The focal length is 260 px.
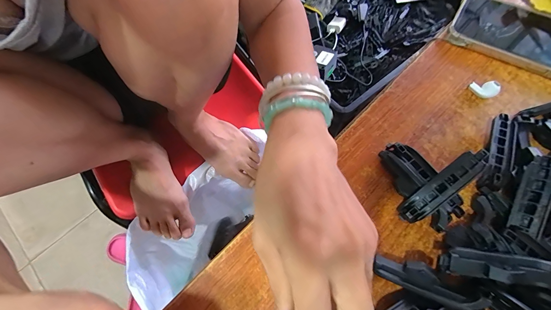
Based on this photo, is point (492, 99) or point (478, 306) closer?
point (478, 306)

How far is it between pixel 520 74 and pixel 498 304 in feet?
0.766

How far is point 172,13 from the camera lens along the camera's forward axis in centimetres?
16.0

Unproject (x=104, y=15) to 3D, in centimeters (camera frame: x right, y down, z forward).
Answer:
(-11.6, -9.5, 17.7)

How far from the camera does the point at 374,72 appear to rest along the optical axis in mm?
686

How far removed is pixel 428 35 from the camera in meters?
0.748

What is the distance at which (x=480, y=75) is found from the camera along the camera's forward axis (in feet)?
0.904

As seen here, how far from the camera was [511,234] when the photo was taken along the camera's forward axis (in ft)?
0.603

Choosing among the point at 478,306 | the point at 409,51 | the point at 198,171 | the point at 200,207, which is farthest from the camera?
the point at 409,51

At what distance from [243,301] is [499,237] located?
0.188 m

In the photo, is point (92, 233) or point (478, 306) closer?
point (478, 306)

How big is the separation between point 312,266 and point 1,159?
220 mm

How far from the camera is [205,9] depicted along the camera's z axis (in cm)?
16.8

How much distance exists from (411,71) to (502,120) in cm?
9.4

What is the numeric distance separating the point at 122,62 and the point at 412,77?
27.4 centimetres

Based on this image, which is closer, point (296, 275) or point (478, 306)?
point (296, 275)

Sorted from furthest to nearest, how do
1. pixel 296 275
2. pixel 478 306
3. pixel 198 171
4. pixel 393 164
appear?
pixel 198 171, pixel 393 164, pixel 478 306, pixel 296 275

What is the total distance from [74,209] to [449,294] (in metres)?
0.992

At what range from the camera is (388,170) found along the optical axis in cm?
22.7

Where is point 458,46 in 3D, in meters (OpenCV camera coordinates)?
(0.202, -0.120, 0.287)

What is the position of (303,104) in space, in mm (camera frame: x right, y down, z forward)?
(21, -37, 189)

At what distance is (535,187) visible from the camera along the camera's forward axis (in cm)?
19.4

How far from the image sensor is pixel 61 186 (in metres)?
0.822
